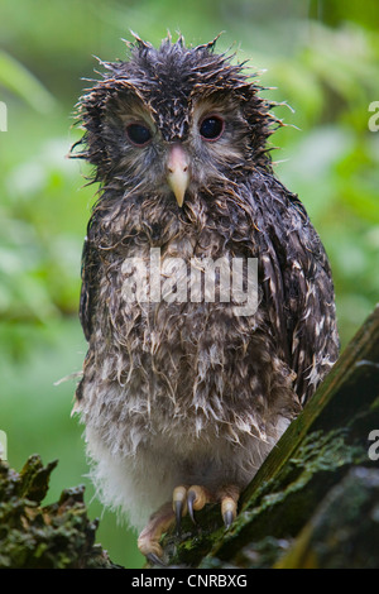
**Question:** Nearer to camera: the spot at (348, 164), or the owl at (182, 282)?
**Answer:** the owl at (182, 282)

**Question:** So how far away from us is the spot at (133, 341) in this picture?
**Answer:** around 55.7 cm

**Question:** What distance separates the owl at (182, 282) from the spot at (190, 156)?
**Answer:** around 6.9 cm

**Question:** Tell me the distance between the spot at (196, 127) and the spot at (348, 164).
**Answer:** around 20.8 cm

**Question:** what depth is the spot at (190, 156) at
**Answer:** around 56.5 cm

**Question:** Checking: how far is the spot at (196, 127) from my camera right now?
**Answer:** around 57.1 cm

